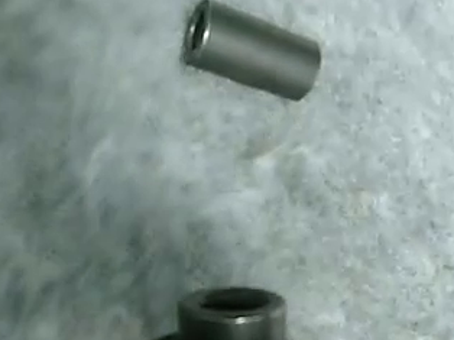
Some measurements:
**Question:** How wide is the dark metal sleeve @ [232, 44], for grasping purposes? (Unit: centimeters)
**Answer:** 1.7 cm.

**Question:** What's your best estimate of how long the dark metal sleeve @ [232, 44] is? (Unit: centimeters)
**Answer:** 3.5 cm.

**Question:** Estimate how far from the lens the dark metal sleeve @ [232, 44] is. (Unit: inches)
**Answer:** 6.3 in.

